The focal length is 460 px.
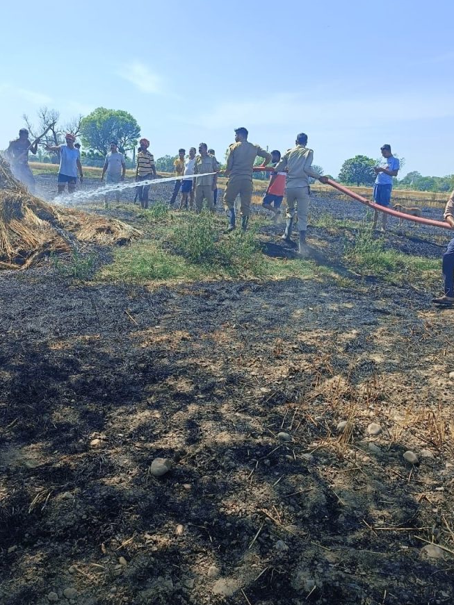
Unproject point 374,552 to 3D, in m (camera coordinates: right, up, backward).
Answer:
(0.60, -1.02, -1.92)

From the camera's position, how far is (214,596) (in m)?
1.69

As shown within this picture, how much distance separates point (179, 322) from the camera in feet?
14.9

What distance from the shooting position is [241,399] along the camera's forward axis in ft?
10.0

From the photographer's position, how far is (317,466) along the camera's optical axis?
2.44 metres

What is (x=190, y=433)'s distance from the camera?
262 centimetres

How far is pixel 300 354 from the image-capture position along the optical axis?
12.7ft

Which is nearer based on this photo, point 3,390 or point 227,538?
point 227,538

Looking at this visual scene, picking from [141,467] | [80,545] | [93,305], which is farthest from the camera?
[93,305]

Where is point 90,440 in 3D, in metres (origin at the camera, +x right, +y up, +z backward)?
(-0.73, -0.74, -2.48)

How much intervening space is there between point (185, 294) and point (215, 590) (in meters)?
4.04

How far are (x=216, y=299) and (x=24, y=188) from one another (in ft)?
17.7

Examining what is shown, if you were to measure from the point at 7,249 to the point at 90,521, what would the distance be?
5.56 meters

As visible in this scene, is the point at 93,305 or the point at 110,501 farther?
the point at 93,305

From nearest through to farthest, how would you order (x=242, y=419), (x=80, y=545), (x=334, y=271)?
(x=80, y=545), (x=242, y=419), (x=334, y=271)

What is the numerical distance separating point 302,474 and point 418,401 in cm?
123

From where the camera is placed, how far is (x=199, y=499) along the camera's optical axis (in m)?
2.13

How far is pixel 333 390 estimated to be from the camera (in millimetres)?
3222

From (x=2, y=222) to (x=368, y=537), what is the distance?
22.3 ft

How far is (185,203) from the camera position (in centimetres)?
1321

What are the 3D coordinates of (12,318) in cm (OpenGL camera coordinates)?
(-204, -15, -434)

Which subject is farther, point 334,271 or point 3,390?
point 334,271

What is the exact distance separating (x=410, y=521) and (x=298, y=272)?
499cm
